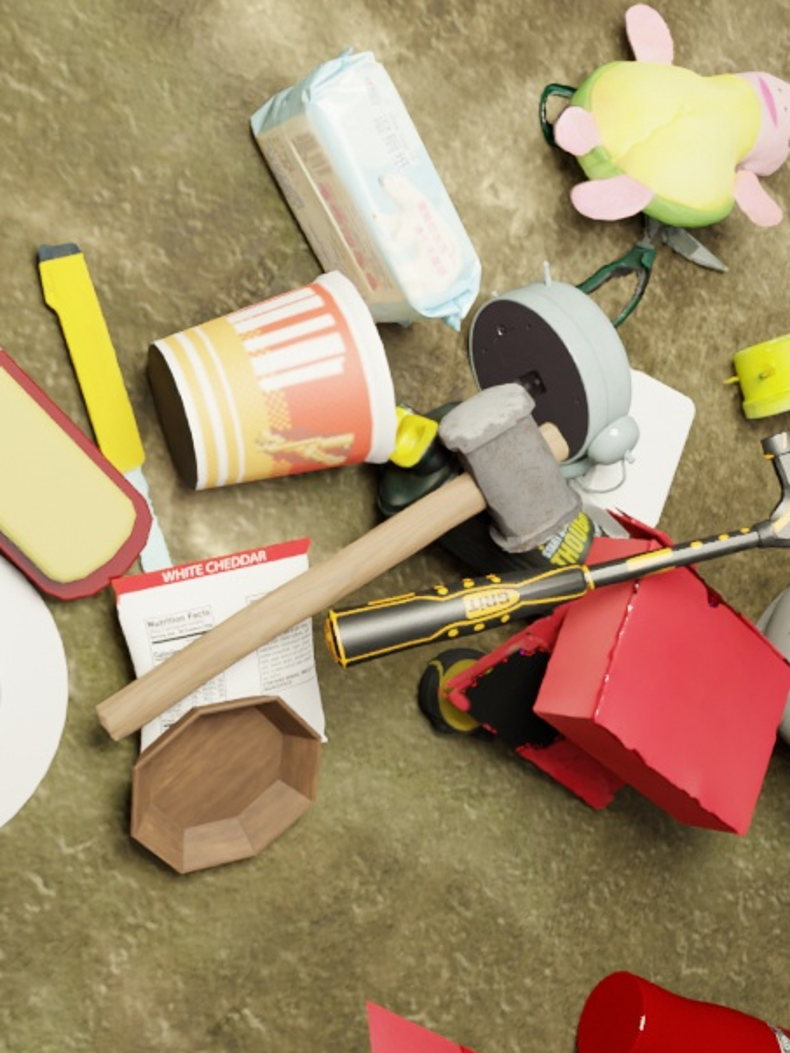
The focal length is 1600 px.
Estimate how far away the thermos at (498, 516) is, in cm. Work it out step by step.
Opposite edges: (377, 502), (583, 504)
Actual size across the view ≈ 14.1 cm
Size in the image = √((583 - 377)² + (504 - 502)²) = 206 px
Depth = focal length · actual size / size in the image = 1600 · 14.1 / 206 = 109.5 cm
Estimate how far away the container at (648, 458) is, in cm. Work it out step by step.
Opposite edges: (659, 380), (612, 509)
Actual size across the view ≈ 10.0 cm
Size in the image = √((659 - 612)² + (509 - 380)²) = 137 px
Depth = focal length · actual size / size in the image = 1600 · 10.0 / 137 = 116.8 cm
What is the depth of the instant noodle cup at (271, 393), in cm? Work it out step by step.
Opposite edges: (160, 423), (387, 359)
Actual size across the view ≈ 14.7 cm
Size in the image = √((387 - 160)² + (423 - 359)²) = 236 px
Depth = focal length · actual size / size in the image = 1600 · 14.7 / 236 = 99.7 cm
